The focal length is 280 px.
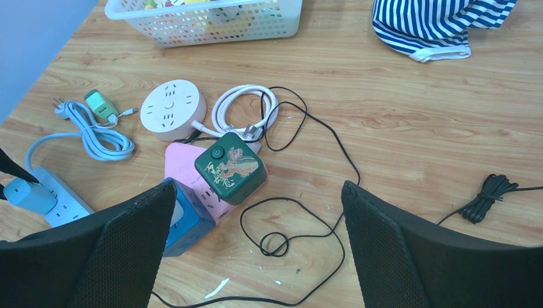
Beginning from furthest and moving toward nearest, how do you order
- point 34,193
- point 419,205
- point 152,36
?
point 152,36 → point 34,193 → point 419,205

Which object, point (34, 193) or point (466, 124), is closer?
point (466, 124)

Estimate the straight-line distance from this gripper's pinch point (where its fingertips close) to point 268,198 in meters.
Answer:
0.206

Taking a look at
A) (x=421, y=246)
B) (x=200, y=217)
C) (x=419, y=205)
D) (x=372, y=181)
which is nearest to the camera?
(x=421, y=246)

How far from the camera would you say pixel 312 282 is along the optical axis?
29.6 centimetres

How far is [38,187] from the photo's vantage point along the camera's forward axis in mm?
371

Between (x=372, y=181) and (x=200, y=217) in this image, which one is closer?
(x=200, y=217)

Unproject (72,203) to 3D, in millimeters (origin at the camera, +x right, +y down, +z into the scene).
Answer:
(-277, 71, 384)

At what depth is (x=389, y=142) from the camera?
35.0 centimetres

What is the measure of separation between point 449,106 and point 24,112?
29.61 inches

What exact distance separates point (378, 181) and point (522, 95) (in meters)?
0.212

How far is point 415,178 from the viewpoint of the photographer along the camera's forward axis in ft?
1.058

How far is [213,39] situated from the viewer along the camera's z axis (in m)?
0.492

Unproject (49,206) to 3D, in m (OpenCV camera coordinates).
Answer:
(-0.307, 0.075, 0.381)

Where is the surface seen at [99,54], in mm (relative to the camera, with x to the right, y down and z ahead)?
(-362, -208, 584)

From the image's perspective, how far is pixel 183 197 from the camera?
0.273 metres

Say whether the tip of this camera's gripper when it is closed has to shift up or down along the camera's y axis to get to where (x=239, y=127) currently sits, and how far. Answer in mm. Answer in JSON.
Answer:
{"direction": "up", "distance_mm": 57}

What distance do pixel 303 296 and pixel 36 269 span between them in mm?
278

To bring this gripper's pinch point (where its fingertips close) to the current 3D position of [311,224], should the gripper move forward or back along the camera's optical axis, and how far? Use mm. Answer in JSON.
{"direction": "forward", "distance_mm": 175}

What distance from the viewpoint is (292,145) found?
0.379 metres

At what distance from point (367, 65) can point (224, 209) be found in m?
0.296

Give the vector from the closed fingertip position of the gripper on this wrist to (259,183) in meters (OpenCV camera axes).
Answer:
(-0.005, 0.016, 0.162)

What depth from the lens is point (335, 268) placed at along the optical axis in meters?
0.297

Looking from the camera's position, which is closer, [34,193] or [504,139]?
[504,139]

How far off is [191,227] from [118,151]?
221 mm

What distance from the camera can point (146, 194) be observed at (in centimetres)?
12.0

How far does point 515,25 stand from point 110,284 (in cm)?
54.9
